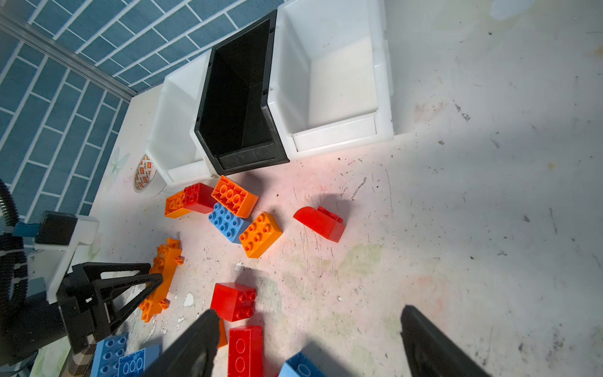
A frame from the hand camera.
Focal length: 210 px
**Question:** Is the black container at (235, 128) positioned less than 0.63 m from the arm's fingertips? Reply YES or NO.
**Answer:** YES

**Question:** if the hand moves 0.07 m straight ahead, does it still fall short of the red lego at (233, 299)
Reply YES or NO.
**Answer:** YES

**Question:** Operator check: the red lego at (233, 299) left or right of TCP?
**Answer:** left

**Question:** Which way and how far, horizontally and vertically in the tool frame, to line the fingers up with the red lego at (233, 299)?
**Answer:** left: 0.083 m, then down: 0.120 m

